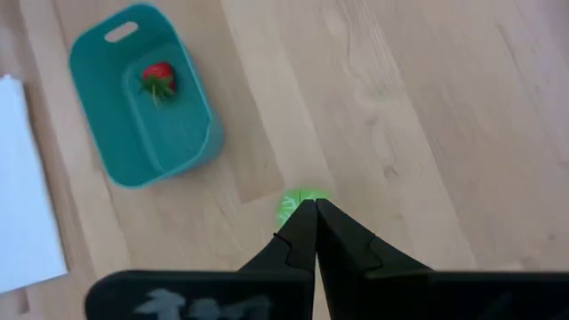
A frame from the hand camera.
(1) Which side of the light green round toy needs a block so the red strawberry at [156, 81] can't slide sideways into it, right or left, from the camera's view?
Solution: Left
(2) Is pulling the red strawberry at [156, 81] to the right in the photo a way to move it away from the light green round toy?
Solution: No
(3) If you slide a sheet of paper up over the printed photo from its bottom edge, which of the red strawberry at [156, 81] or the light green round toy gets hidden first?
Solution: The light green round toy
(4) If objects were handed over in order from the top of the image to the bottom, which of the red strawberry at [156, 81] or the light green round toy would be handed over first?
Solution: The red strawberry
